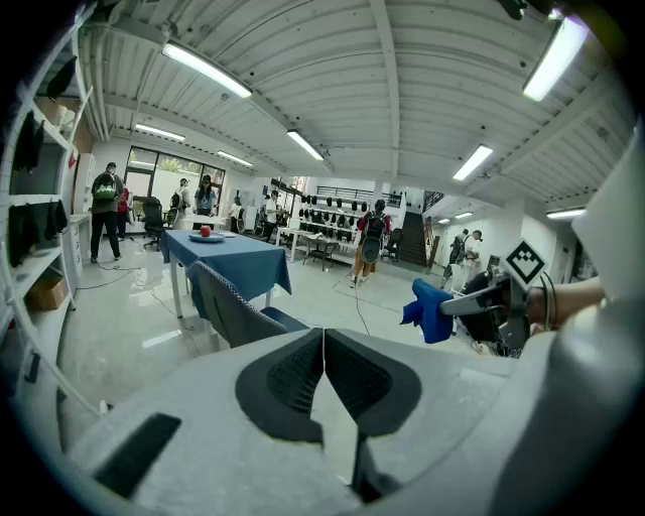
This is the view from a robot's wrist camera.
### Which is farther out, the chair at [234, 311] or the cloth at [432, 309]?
chair

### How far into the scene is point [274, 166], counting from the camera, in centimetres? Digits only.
470.2

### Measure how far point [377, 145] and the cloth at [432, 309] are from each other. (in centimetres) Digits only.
361.4

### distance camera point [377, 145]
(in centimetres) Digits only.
271.5

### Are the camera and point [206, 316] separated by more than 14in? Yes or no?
Yes.

